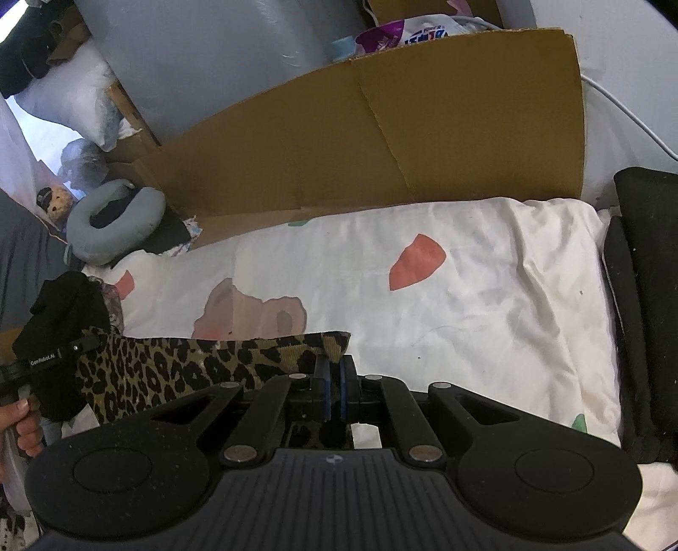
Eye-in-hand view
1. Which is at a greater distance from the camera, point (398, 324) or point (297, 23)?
point (297, 23)
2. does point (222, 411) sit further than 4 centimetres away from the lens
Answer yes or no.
Yes
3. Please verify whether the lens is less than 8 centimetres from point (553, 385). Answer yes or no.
No
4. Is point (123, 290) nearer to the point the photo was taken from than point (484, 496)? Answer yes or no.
No
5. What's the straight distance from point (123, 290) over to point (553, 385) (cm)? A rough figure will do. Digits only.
68
